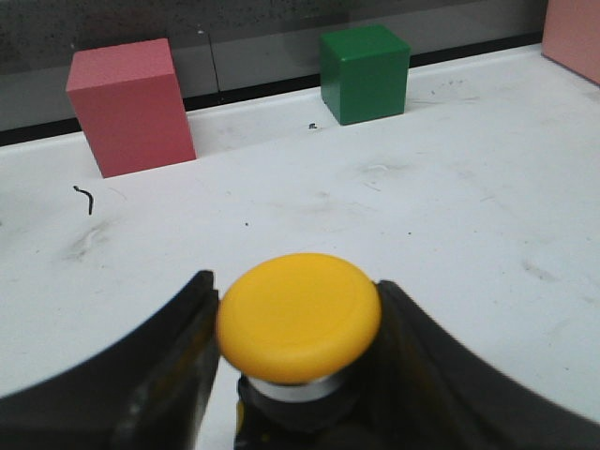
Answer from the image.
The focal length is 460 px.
is the green cube seen at (366, 58) thinner than 100 mm across
(yes/no)
yes

is the red cube seen at (124, 93) thinner than 100 mm across
(yes/no)
yes

How far is the red cube seen at (124, 93) away from the green cube seen at (366, 58)?
150 mm

Need depth of the green cube seen at (366, 58) from the camera.
298 mm

